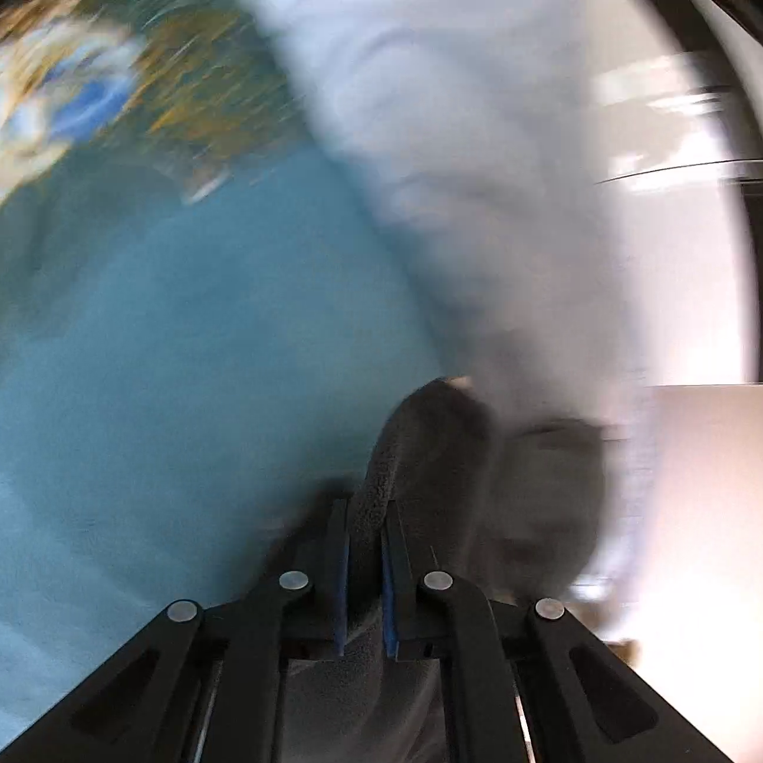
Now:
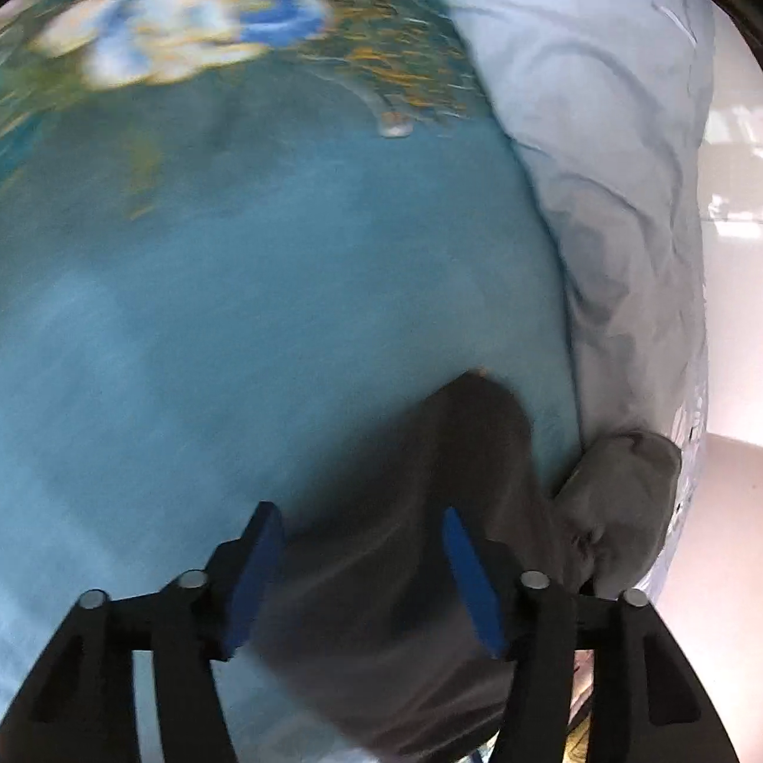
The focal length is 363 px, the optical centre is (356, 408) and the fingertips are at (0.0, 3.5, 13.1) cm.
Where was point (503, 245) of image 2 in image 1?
[345, 277]
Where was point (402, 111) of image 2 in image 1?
[206, 170]
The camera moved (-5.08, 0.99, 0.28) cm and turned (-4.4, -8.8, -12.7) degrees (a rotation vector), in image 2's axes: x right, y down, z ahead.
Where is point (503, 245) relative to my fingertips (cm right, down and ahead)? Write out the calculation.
Match in image 1: (345, 277)
Lens distortion: too large to triangulate
Depth by eye: about 20.3 cm
Right of the camera: about 9.4 cm
Down from the camera: about -10.5 cm
Offset = (right, down, depth) - fingertips = (9.4, -10.5, 20.3) - (0.0, 3.5, 13.1) = (9.4, -14.0, 7.2) cm
Is that point where the fingertips would close? no
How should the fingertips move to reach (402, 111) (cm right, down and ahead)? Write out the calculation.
Match in image 1: (206, 170)
Lens distortion: too large to triangulate
Depth by eye: about 15.0 cm
Right of the camera: about 2.5 cm
Down from the camera: about -16.5 cm
Offset = (right, down, depth) - fingertips = (2.5, -16.5, 15.0) - (0.0, 3.5, 13.1) = (2.5, -20.0, 1.9) cm
Is that point where the fingertips would close? no
